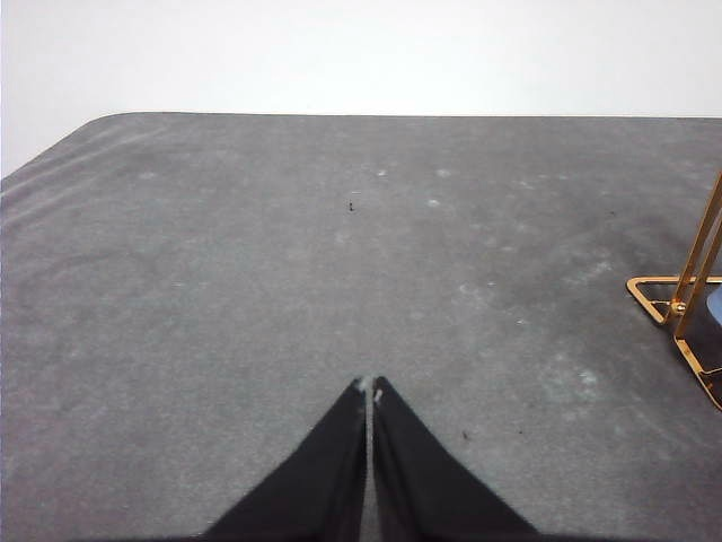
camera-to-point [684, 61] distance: 26in.
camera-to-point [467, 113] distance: 28in.
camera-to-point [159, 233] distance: 17in.
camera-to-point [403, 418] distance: 4in.
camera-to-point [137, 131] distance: 26in.
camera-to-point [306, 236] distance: 17in.
